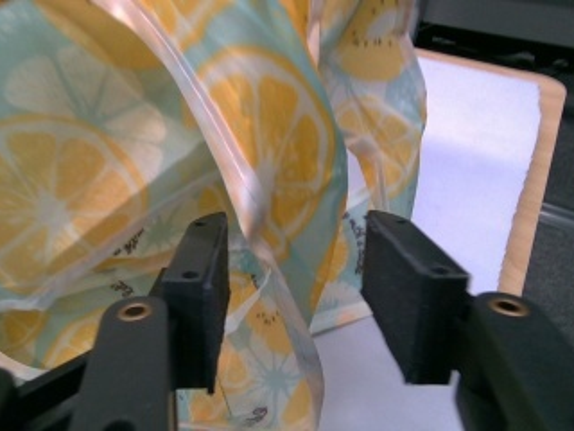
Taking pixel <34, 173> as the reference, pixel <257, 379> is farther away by 4.8 cm.
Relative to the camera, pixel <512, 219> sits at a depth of 22.5 cm.
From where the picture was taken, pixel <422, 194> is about 23.6 cm away.
